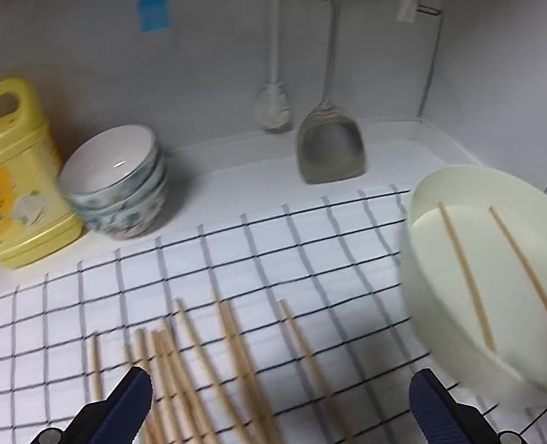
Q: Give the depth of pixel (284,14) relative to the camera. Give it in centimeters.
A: 34.6
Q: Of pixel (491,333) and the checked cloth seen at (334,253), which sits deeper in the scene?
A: checked cloth seen at (334,253)
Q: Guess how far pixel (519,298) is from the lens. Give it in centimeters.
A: 26.8
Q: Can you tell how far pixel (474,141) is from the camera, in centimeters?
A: 43.2
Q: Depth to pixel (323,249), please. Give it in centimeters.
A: 34.2
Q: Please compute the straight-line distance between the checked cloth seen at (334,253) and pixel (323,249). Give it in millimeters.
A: 12
